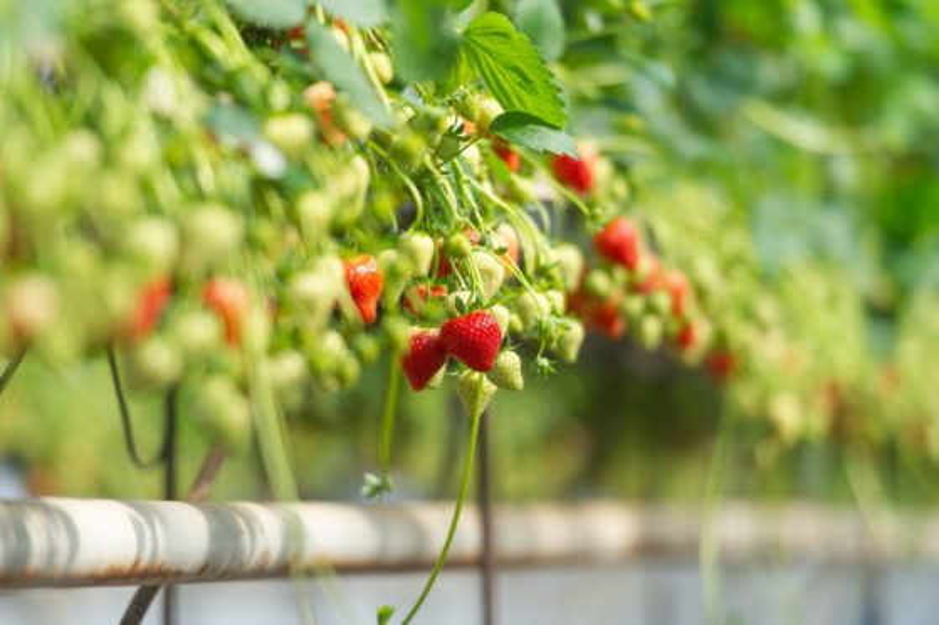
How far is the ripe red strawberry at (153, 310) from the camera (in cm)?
121.8
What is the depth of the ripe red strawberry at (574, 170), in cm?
170.1
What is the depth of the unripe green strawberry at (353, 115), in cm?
136.5
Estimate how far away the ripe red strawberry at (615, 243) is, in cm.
174.5
